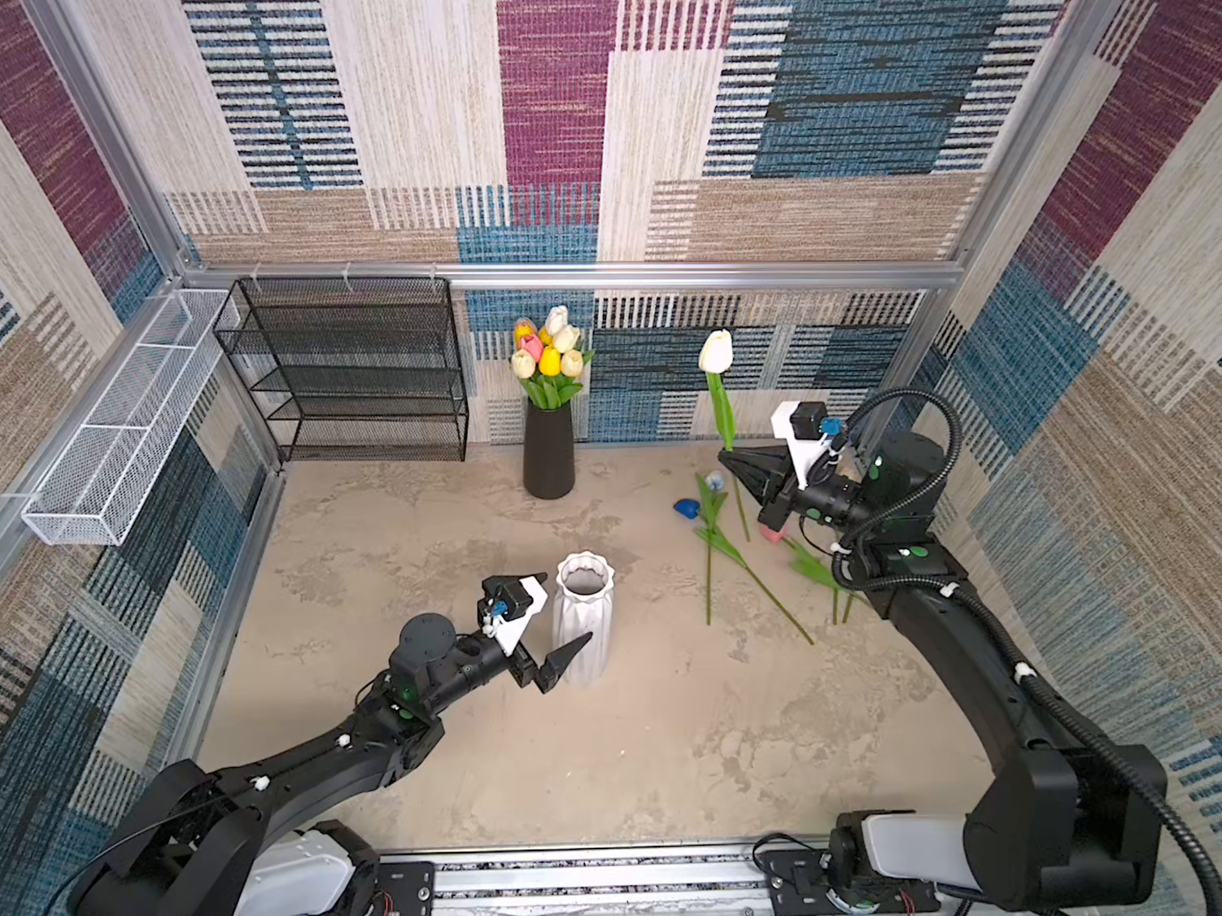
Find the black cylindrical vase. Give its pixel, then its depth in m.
(549, 437), 1.080 m
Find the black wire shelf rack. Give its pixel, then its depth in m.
(396, 389), 1.172 m
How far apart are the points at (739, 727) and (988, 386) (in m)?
0.640
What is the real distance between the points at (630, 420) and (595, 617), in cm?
57.9
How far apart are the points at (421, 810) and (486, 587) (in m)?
0.320
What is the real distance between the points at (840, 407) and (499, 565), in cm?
75.4
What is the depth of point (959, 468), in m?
1.012
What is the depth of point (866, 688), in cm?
92.3
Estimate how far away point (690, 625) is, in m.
0.983
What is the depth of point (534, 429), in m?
1.063
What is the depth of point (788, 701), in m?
0.906
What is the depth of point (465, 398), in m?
1.142
